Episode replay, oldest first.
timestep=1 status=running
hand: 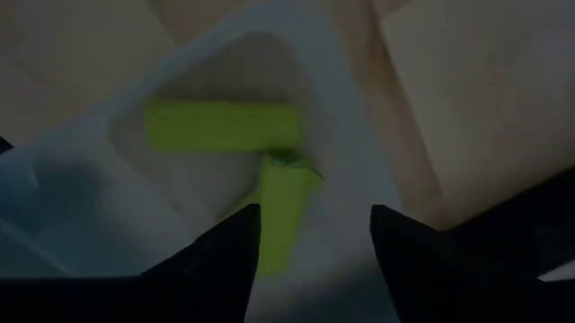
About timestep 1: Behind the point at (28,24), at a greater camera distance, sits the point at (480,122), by 2 inches.
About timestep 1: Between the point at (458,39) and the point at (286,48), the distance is 4 inches.
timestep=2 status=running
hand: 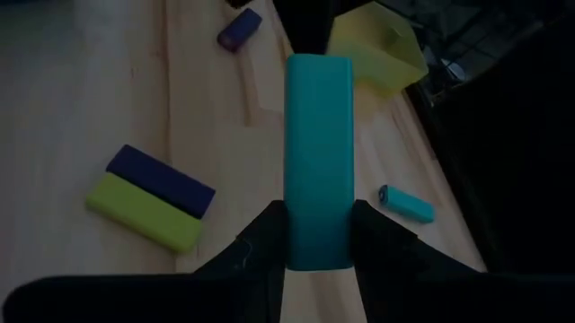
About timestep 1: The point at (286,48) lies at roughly 6 inches from the camera.
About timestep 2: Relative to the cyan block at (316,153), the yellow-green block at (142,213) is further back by 4 inches.
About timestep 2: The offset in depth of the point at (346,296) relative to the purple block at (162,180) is 2 inches.
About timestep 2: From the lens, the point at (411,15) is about 127 inches away.
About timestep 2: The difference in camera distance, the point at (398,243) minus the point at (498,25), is -104 inches.
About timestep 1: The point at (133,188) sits 7 inches from the camera.
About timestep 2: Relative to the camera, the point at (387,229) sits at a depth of 3 inches.
